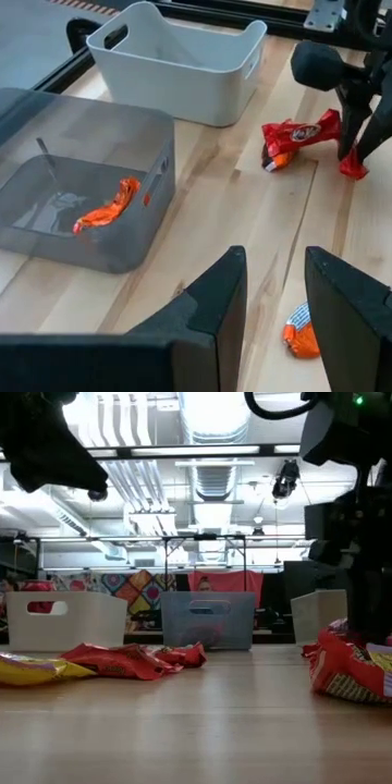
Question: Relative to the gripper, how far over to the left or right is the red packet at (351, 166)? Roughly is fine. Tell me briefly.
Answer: Roughly 4 inches right for the red packet at (351, 166).

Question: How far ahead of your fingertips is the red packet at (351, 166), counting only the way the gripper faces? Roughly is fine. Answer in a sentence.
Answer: That'd be 11 inches.

